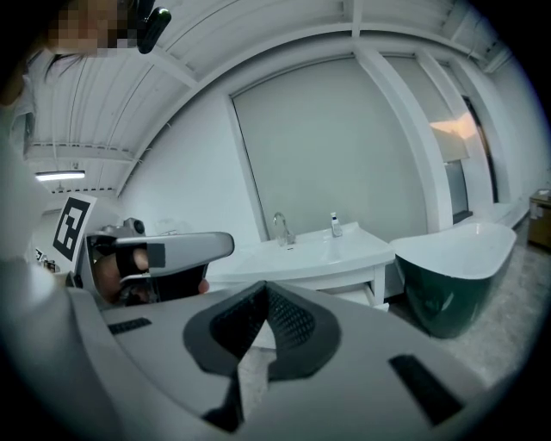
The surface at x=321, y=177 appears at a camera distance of 38.9 in.
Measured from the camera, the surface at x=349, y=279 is 18.1 in away.
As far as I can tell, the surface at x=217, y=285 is 25.7 in from the camera.
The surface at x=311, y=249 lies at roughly 27.8 in from the camera.
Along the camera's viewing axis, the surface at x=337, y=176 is 37.3 in out.
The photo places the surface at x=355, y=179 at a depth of 35.7 in.
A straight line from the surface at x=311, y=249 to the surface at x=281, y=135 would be 38.7 in long.
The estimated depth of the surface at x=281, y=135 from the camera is 40.7 in.
